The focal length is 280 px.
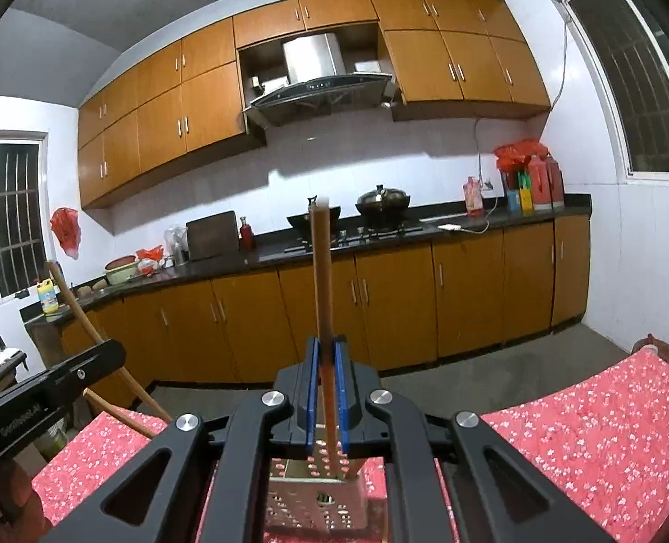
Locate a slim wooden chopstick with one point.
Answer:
(320, 274)

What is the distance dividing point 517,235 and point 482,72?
105.6 cm

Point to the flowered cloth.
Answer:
[575,441]

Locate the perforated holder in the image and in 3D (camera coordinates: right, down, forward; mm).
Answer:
(318, 499), at (-12, 191, 174)

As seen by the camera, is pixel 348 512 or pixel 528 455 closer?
pixel 348 512

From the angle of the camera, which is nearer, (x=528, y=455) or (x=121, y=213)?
(x=528, y=455)

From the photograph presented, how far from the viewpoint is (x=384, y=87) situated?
1.340 metres

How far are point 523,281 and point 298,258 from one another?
1.244 m

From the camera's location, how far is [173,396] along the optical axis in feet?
4.888

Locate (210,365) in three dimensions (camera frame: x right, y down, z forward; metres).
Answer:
(-0.762, 0.578, 1.522)

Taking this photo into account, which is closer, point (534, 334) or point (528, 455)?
point (528, 455)

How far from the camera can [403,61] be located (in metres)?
1.259

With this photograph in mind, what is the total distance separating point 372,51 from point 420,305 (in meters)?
1.807

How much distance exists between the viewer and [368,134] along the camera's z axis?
172.5cm

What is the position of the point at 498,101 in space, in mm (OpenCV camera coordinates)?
(1030, -1061, 1274)

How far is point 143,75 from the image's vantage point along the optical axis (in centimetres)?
130.0

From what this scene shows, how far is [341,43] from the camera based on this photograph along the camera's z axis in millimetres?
1441

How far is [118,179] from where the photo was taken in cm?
149.9

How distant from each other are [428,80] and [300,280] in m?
1.372

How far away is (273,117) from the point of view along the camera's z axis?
1.539 meters
